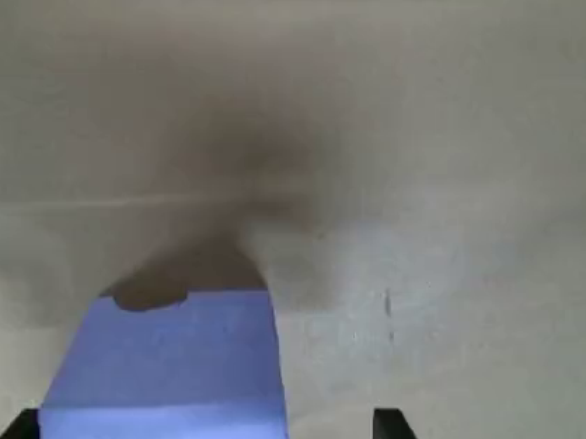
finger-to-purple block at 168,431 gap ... 37 mm
